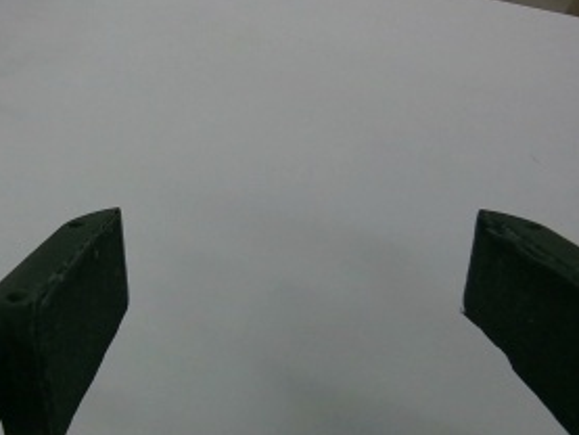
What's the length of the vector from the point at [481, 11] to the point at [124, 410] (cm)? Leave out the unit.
36.7
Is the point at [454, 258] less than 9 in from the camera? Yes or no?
yes
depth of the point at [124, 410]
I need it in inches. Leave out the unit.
5.1
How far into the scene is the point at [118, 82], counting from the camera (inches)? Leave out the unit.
9.3
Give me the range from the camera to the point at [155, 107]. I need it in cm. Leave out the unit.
22.6
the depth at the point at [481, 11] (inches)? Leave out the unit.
14.0
